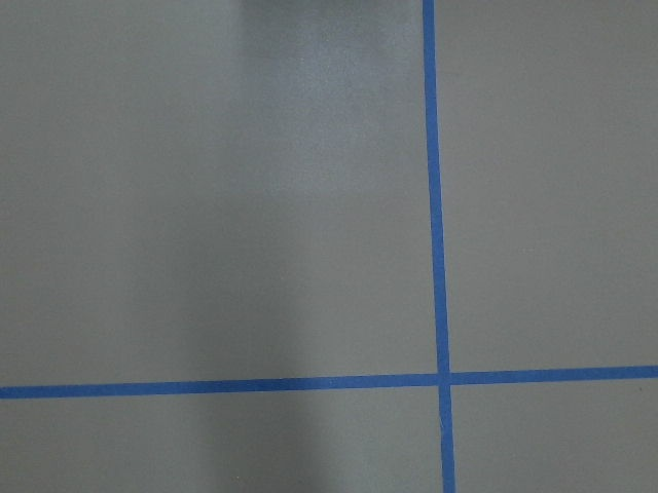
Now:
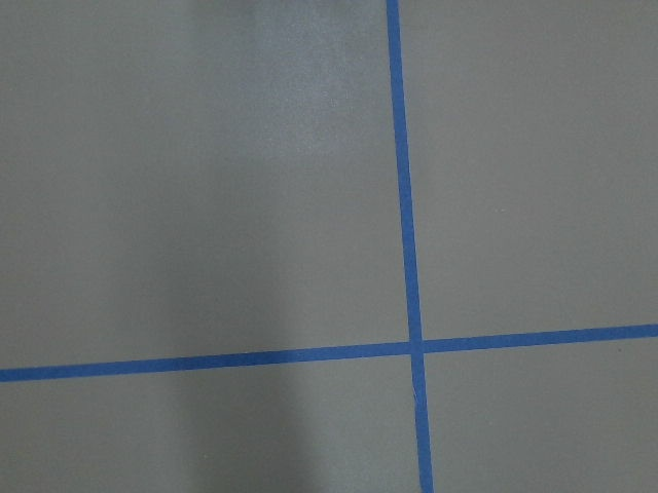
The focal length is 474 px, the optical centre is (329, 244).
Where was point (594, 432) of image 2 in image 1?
[614, 468]
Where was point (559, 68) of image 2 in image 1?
[587, 116]
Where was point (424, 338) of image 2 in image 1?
[451, 370]
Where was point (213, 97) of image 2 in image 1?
[257, 134]
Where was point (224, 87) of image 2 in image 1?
[268, 125]
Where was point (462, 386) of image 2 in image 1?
[487, 419]
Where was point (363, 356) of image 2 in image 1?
[392, 386]
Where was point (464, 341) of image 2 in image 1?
[490, 375]
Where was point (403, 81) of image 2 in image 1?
[437, 124]
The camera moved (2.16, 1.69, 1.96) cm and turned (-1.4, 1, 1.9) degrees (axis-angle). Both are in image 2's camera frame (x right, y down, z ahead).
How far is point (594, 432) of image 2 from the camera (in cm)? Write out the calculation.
Match in image 1: (614, 468)
Lens distortion: small
With the camera's turn undone = (614, 468) rotated by (1.4, -1, -1.9) degrees = (607, 443)
Parallax in x = 607 − 594 = 13 px
Pixels from centre = 607 − 329 = 278 px
Depth = (focal length × move right − pixels from centre × move ahead) / parallax = (474 × 2.16 − 278 × 1.96) / 13 = (1023.84 − 544.88) / 13 = 478.96 / 13 = 36.8 cm
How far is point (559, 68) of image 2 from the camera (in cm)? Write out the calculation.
Match in image 1: (587, 116)
Lens distortion: small
With the camera's turn undone = (587, 116) rotated by (1.4, -1, -1.9) degrees = (574, 96)
Parallax in y = 96 − 68 = 28 px
Pixels from centre = 96 − 244 = -148 px
Depth = (focal length × move down − pixels from centre × move ahead) / parallax = (474 × 1.69 − (-148) × 1.96) / 28 = (801.06 − (-290.08)) / 28 = 1091.14 / 28 = 39.0 cm
